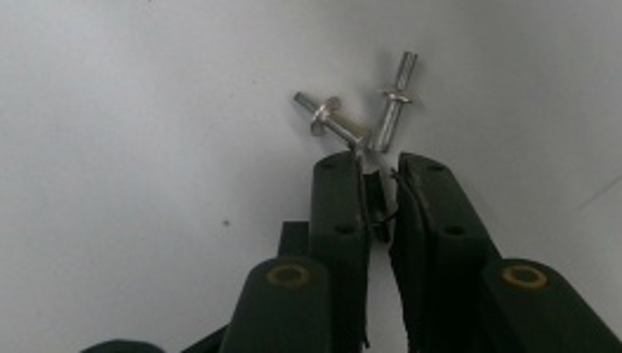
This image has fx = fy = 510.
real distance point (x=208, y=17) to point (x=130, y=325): 0.07 m.
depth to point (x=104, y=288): 0.11 m.
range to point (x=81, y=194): 0.11 m.
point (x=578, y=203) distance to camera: 0.11 m.
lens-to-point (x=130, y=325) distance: 0.11 m.
